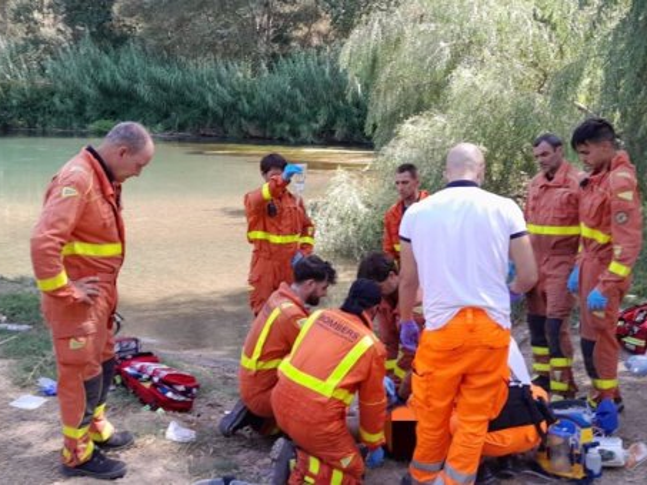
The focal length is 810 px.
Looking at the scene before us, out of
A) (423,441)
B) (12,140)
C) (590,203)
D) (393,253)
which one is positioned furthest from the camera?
(12,140)

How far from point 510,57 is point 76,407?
9.69 m

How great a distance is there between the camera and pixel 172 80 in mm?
34545

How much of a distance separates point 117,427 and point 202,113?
30.7m

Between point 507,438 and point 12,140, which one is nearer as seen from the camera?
point 507,438

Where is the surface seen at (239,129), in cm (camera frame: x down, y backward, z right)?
(-479, -3393, -356)

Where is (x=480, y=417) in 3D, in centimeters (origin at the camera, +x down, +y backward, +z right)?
(83, -386, 74)

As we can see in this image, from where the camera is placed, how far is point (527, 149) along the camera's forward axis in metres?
11.5

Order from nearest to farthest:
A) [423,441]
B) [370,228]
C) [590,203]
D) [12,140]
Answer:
[423,441] → [590,203] → [370,228] → [12,140]

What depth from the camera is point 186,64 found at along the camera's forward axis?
3624cm

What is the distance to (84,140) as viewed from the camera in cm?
3178

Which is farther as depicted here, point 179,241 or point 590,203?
point 179,241

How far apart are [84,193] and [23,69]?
3563 cm

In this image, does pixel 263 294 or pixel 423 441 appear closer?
pixel 423 441

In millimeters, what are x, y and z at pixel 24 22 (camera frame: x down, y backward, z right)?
(-11548, -41734, -15620)

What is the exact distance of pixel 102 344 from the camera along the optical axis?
4.13m

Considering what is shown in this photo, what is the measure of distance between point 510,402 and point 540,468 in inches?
19.8

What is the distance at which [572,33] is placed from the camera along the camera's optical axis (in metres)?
12.1

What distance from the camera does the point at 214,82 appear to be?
111ft

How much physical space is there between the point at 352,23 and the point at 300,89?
5.77 m

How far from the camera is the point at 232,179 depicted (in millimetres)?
20650

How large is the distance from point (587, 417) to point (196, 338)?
443cm

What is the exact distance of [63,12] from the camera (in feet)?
132
